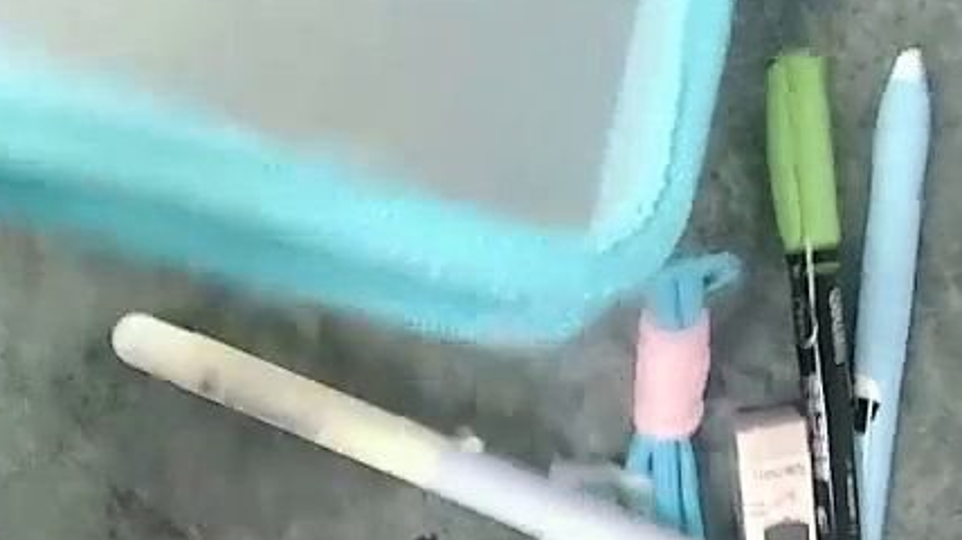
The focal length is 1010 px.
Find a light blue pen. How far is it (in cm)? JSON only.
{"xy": [891, 304], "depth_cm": 22.2}
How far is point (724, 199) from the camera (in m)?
0.222
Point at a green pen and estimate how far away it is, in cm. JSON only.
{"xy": [808, 257], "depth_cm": 21.7}
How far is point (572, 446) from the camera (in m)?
0.235
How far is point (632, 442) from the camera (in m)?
0.234
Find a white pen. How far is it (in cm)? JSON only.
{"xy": [401, 451], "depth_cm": 22.8}
